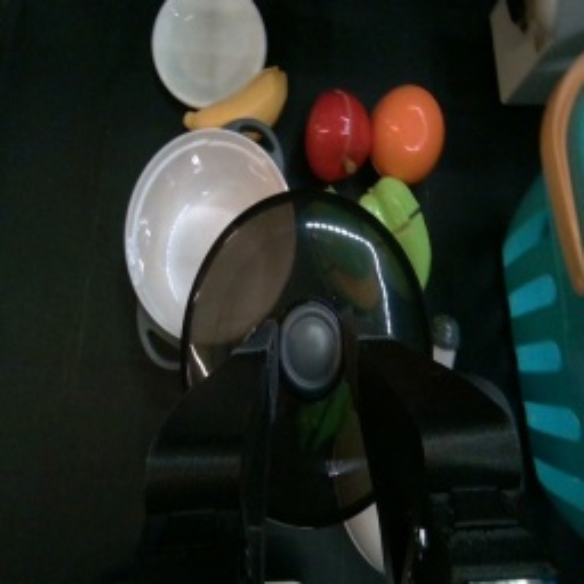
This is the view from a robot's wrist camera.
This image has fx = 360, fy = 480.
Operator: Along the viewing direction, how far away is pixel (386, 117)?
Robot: about 27.1 cm
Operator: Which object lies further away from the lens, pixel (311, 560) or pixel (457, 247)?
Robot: pixel (457, 247)
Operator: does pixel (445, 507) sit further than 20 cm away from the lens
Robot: no
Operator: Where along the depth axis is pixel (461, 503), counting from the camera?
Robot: about 7.0 cm
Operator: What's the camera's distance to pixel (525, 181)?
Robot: about 31.9 cm
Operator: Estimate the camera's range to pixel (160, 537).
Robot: about 6.7 cm
